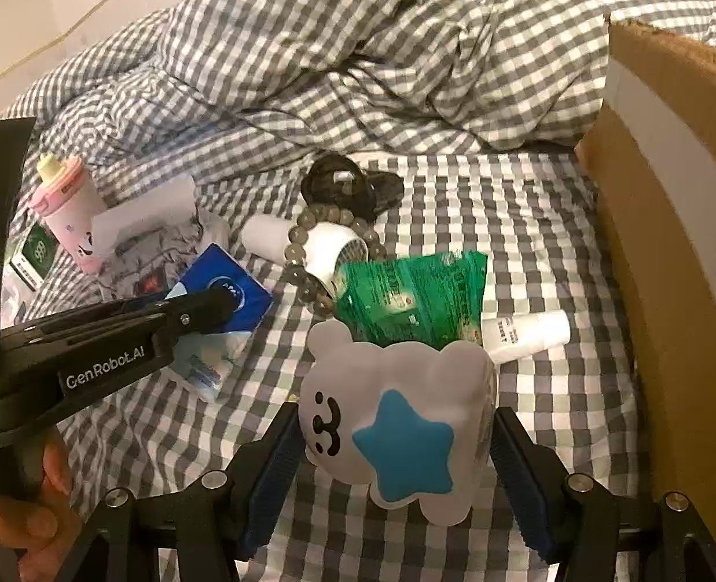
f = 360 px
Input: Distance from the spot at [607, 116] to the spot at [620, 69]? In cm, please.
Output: 3.4 cm.
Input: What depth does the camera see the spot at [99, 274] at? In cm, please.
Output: 25.6 cm.
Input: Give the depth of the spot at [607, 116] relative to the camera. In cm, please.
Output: 15.0 cm.
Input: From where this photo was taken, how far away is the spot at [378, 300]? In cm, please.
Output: 17.8 cm.
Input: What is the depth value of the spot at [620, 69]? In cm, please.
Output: 12.2 cm.
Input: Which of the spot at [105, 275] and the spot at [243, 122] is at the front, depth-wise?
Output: The spot at [105, 275].
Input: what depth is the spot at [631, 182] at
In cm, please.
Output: 13.1 cm.
